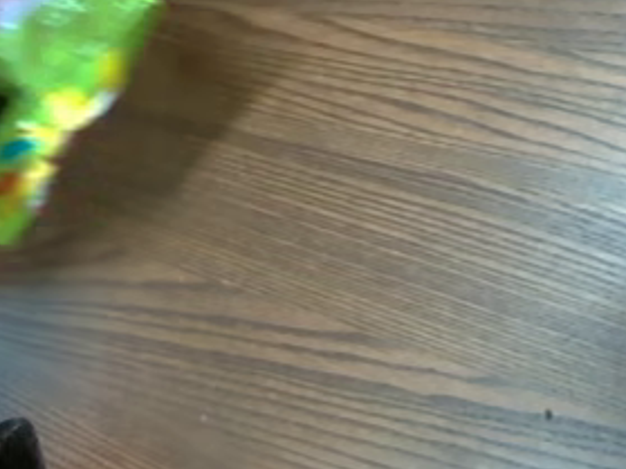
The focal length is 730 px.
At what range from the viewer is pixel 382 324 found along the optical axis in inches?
15.33

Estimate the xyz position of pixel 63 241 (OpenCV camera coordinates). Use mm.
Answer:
(-166, 4, 512)

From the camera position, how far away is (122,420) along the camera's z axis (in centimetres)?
48.6

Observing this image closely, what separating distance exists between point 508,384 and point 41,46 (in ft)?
0.88

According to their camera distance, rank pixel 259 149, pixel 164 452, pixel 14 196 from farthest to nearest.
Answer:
pixel 164 452, pixel 259 149, pixel 14 196

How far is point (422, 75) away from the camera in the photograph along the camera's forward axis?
0.37 m

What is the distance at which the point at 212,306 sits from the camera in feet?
1.47

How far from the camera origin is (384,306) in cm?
38.8

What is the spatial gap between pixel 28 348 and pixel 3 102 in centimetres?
24.5

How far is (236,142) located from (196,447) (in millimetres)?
186

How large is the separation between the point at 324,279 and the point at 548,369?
0.13 metres

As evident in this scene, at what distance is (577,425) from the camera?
337 mm

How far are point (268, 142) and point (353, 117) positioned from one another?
5.7cm

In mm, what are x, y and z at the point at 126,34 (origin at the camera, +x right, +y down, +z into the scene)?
(-81, -89, 327)

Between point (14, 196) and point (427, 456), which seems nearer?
point (14, 196)

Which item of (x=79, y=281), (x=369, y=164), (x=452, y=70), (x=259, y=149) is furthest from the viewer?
(x=79, y=281)

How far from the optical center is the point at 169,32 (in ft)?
1.52

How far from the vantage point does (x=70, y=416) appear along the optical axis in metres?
0.51

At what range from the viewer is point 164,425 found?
0.47 meters

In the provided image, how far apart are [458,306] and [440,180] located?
0.212 ft

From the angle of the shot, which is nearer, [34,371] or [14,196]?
[14,196]

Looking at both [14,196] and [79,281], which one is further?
[79,281]

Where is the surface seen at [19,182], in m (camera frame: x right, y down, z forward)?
(-0.130, -0.024, 0.339)
